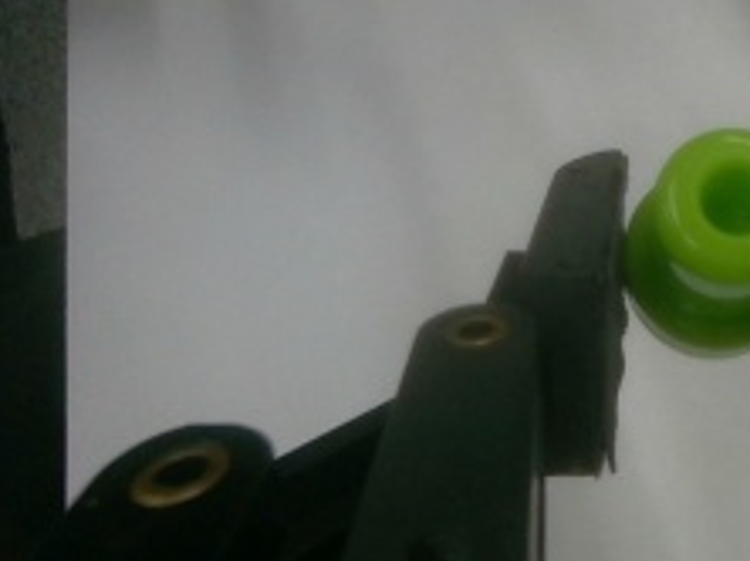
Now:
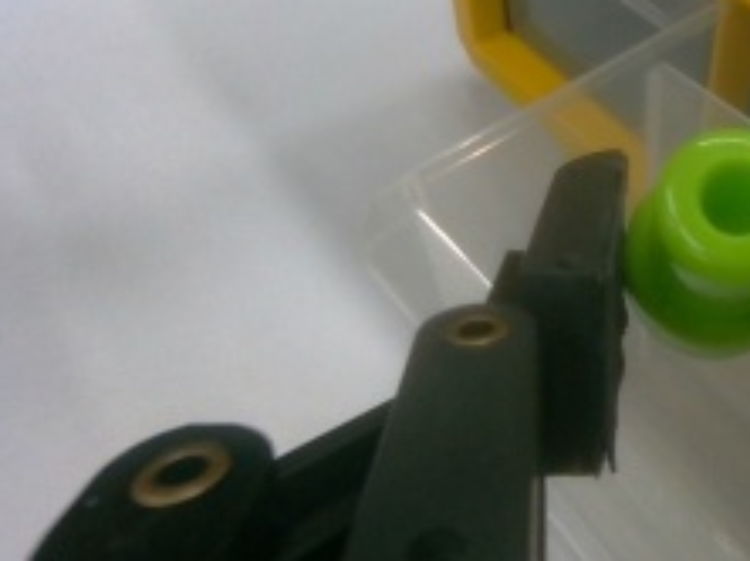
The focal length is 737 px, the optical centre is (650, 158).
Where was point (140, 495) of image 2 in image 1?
on the gripper
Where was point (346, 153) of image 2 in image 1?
out of view
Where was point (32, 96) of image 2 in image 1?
out of view
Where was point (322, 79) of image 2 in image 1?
out of view
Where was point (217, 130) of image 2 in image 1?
out of view
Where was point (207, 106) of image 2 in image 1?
out of view
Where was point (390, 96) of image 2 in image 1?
out of view
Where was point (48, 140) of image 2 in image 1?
out of view
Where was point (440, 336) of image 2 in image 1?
on the gripper
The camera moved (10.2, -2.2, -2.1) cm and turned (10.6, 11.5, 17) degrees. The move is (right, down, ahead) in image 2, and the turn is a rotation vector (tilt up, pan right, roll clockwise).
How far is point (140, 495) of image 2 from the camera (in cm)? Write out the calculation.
Match in image 1: it moves with the camera, so can't triangulate
Depth by eye ≈ 5.3 cm
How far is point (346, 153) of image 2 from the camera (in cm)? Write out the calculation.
Match in image 1: out of view, so can't triangulate
Depth by eye ≈ 28.7 cm
